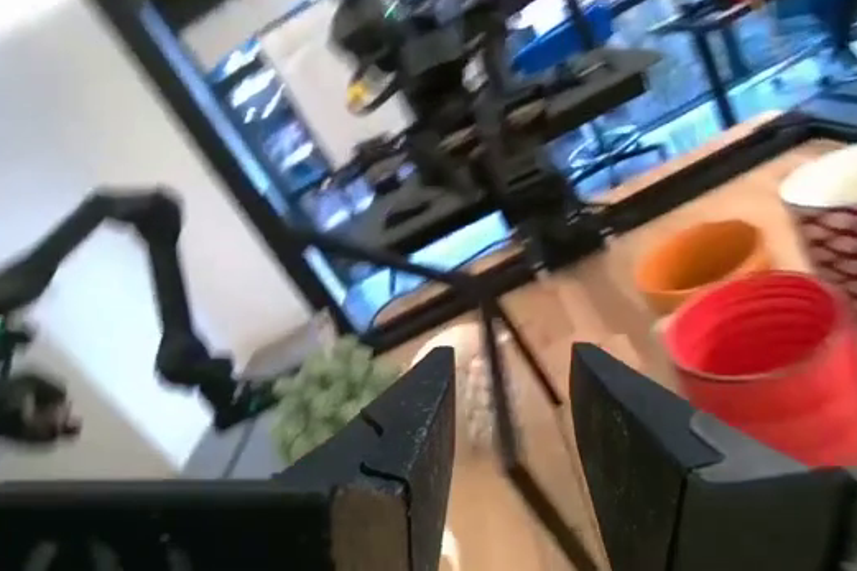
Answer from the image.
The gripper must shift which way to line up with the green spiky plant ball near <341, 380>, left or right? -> left
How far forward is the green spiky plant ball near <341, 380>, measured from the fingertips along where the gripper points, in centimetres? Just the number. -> 36
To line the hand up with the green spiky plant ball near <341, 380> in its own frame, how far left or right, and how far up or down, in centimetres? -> left by 13 and down by 23
